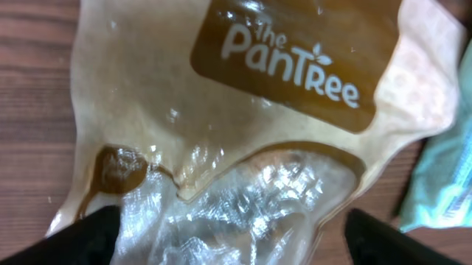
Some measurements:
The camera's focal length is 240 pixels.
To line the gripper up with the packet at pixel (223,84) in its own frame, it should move 0.3 centimeters to the left and 5.2 centimeters up.
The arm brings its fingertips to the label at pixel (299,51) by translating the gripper 2.3 centimeters to the right, 6.2 centimeters up and 1.6 centimeters forward.
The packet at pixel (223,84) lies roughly 5.3 centimeters from the fingertips.
